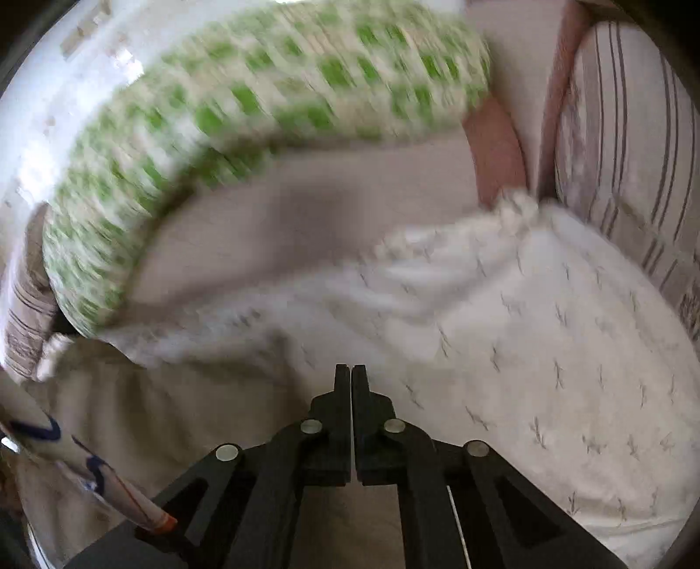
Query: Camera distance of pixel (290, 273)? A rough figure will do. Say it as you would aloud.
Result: thirty-three centimetres
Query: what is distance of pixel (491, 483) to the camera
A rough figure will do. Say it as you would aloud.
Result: five centimetres
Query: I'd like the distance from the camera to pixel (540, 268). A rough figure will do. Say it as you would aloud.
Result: twenty-two centimetres
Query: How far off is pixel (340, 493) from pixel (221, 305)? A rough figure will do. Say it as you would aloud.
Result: twenty-seven centimetres
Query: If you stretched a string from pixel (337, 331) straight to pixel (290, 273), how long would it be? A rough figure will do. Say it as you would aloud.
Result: twelve centimetres
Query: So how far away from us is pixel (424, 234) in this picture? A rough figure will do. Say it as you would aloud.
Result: twenty-nine centimetres
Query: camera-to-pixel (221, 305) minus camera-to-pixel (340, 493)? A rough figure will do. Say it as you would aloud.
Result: eighteen centimetres
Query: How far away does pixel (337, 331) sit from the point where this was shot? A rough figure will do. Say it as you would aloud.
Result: twenty-five centimetres
